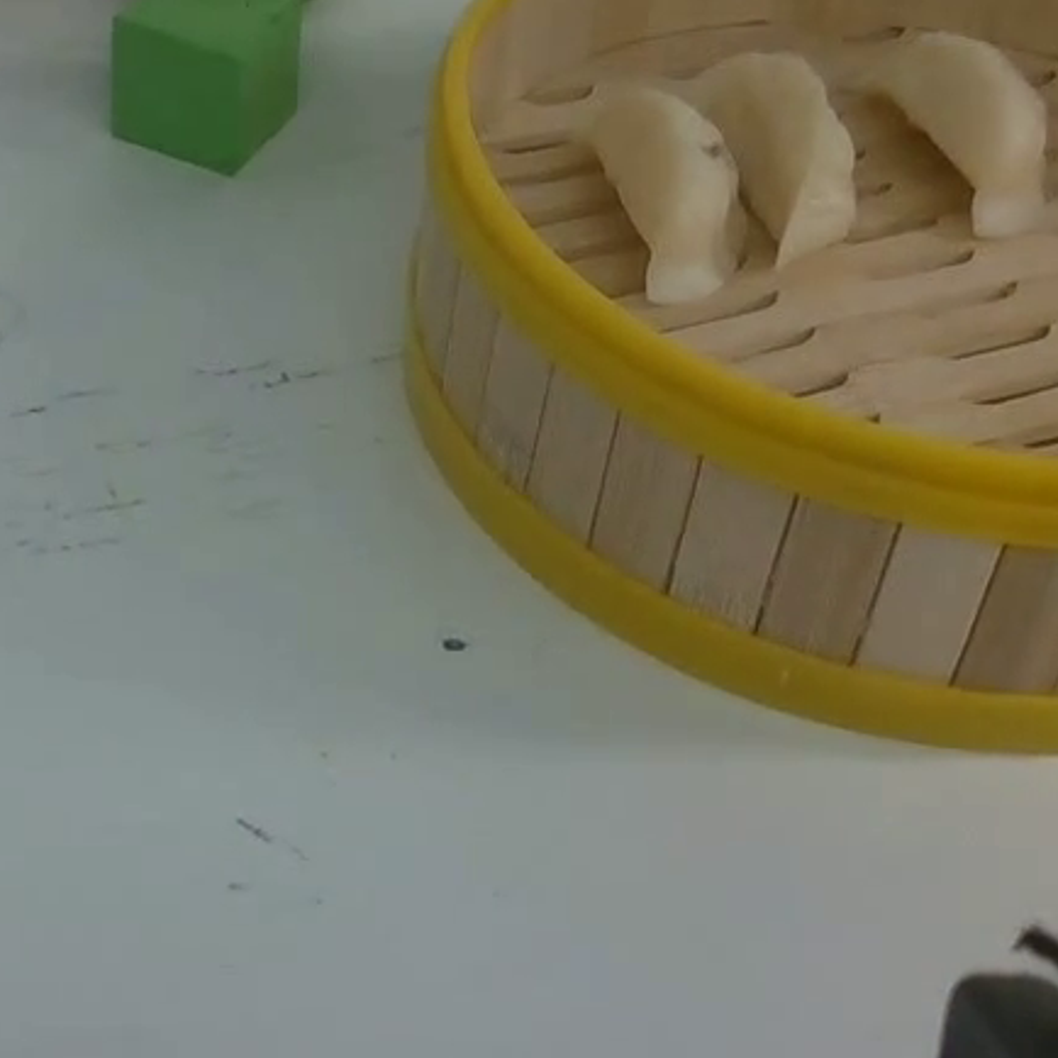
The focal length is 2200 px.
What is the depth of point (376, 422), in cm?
47.3
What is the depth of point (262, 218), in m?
0.526
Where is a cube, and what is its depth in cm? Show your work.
Pixel: (213, 25)
Edges: (114, 39), (299, 93)
Size in pixels = √((299 − 114)² + (93 − 39)²) = 193 px
Actual size ≈ 4.8 cm
Distance from the camera = focal length × actual size ÷ size in pixels = 2200 × 4.8 ÷ 193 = 54.7 cm
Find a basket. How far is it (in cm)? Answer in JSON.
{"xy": [993, 496], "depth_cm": 37.1}
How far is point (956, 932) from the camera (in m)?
0.382
